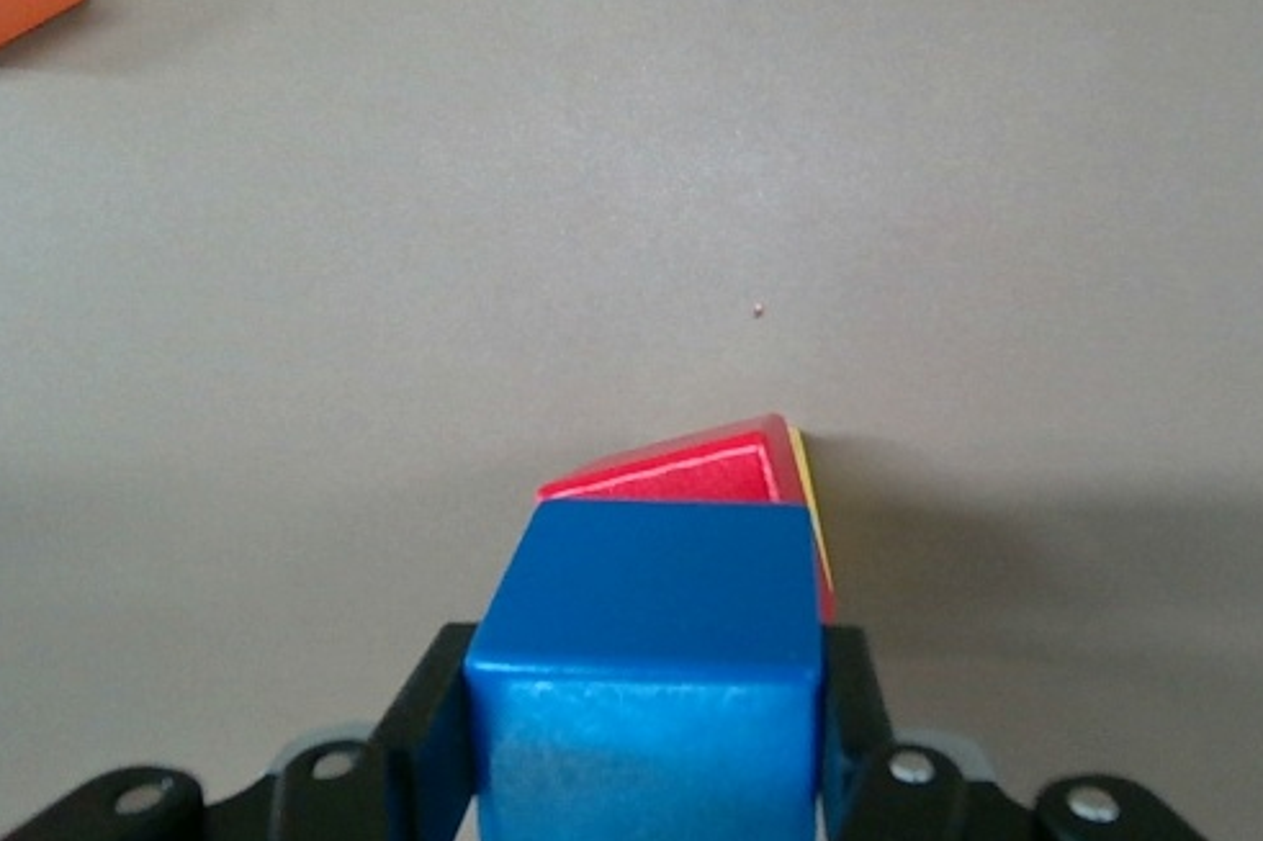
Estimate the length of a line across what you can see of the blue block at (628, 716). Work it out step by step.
Physical size ≈ 4.5 cm
Edges: (473, 712), (817, 722)
Size in the image = √((817 − 473)² + (722 − 712)²) = 344 px
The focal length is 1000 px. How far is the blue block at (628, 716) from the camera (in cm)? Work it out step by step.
Depth = focal length × physical size ÷ size in the image = 1000 × 4.5 ÷ 344 = 13.1 cm
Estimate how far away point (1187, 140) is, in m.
0.273
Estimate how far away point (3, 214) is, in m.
0.323
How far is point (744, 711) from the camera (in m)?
0.127
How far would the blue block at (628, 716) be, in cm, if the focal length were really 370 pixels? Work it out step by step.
Depth = focal length × physical size ÷ size in the image = 370 × 4.5 ÷ 344 = 4.8 cm
